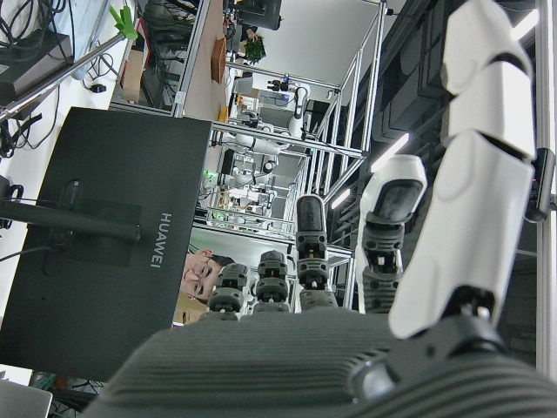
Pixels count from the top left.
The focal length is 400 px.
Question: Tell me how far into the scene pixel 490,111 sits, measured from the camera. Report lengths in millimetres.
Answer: Roughly 92 mm

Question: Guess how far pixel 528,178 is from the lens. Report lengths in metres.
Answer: Roughly 0.088 m

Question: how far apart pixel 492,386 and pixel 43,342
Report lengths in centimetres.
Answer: Roughly 83.3 cm

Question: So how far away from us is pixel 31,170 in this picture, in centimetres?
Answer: Roughly 94.0 cm

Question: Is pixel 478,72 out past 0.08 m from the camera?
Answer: Yes

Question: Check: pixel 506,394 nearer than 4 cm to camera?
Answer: No

